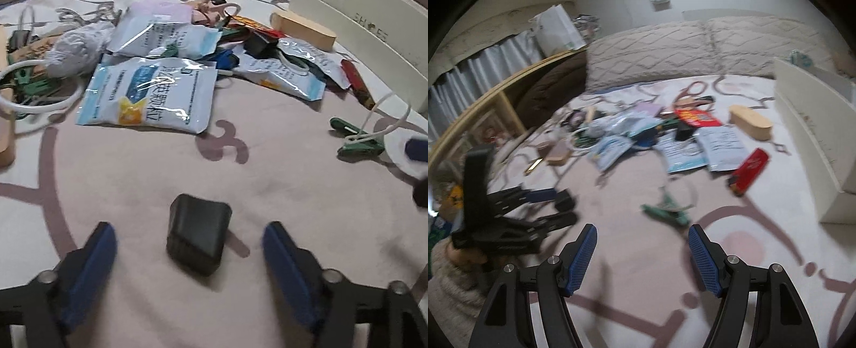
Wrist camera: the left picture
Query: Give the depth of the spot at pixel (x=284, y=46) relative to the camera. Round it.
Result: 9 inches
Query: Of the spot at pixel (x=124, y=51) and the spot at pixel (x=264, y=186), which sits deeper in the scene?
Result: the spot at pixel (x=124, y=51)
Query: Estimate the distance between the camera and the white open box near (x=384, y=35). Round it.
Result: 10 inches
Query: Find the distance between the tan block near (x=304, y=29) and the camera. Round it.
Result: 11 inches
